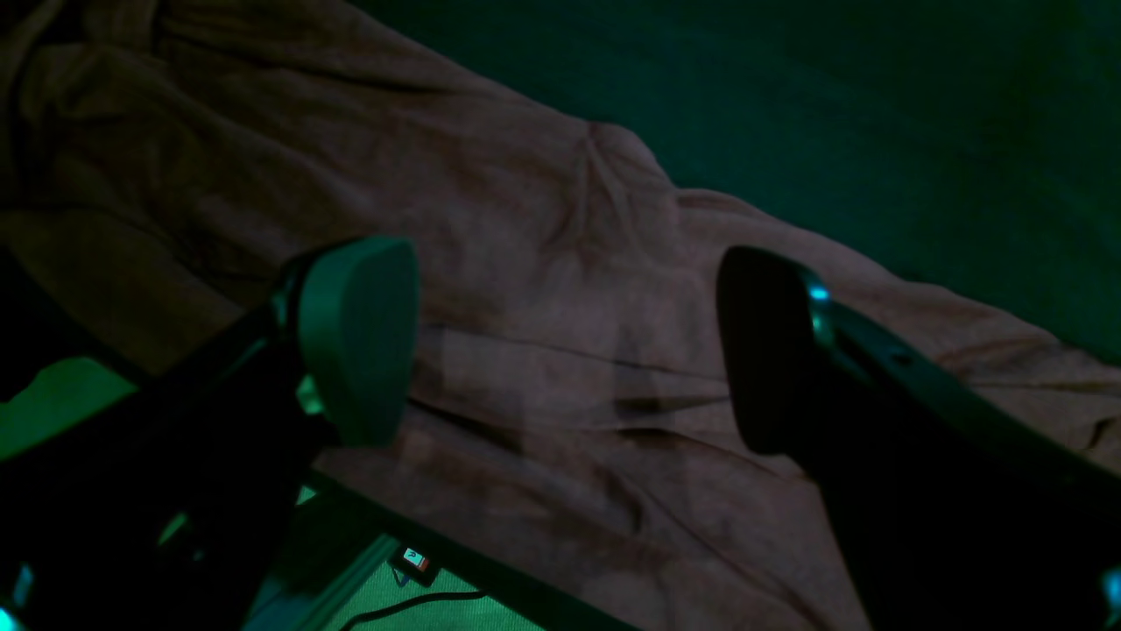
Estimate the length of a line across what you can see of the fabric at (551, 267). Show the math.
Actual size ≈ 19.9 cm
Endpoints: (428, 526), (619, 127)
Apparent size = √((619 - 428)² + (526 - 127)²) = 442 px
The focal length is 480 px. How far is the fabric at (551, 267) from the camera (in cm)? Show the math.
Depth = focal length · actual size / apparent size = 480 · 19.9 / 442 = 21.6 cm
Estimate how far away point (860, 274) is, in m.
0.210
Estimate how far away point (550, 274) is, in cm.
21.7
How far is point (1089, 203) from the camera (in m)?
0.206
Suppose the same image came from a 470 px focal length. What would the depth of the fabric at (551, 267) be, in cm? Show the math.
Depth = focal length · actual size / apparent size = 470 · 19.9 / 442 = 21.2 cm
